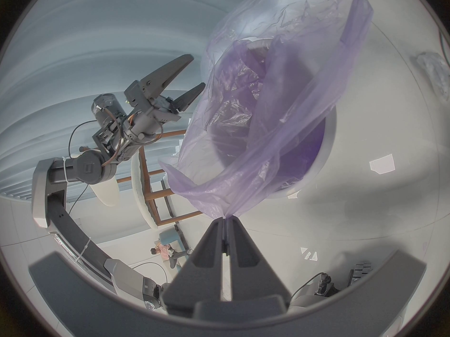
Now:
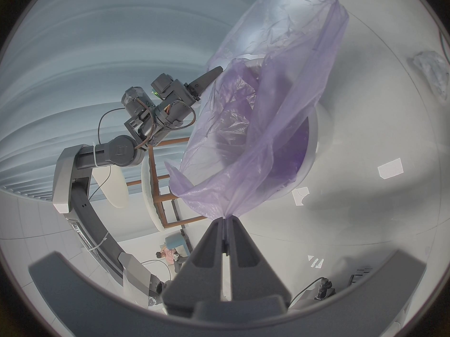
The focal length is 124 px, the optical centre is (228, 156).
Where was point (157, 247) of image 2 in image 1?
[152, 244]
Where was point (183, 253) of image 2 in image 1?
[178, 248]
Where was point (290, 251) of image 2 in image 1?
[287, 246]
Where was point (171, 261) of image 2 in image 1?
[166, 257]
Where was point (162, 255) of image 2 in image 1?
[157, 252]
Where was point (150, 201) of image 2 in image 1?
[141, 199]
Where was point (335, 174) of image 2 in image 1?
[334, 169]
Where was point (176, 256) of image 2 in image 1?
[171, 251]
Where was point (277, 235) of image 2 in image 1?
[273, 230]
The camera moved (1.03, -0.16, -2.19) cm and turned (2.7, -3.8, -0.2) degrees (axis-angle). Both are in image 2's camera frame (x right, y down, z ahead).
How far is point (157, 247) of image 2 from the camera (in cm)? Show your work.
Match in image 1: (152, 244)
Lens distortion: too large to triangulate
Estimated depth ≈ 277.2 cm
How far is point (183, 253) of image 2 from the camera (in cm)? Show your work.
Match in image 1: (178, 248)
Lens distortion: too large to triangulate
Estimated depth ≈ 257.8 cm
